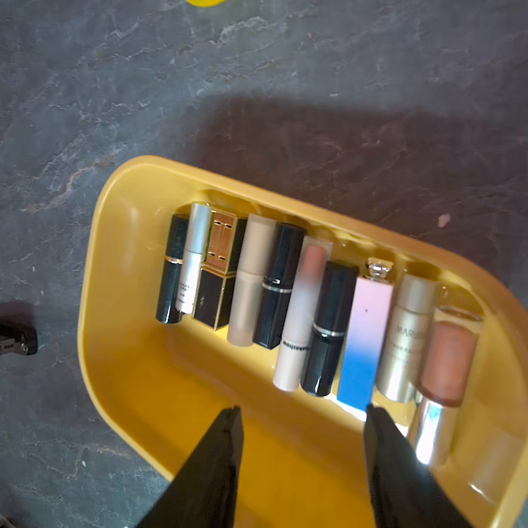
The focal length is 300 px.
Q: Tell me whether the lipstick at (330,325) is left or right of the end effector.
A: right
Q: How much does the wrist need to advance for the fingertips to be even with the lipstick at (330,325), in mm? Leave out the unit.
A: 77
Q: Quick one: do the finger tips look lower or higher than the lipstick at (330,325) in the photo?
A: lower
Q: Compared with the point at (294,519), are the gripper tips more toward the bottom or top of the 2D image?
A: top
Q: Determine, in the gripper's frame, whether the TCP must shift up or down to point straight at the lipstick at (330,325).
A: down
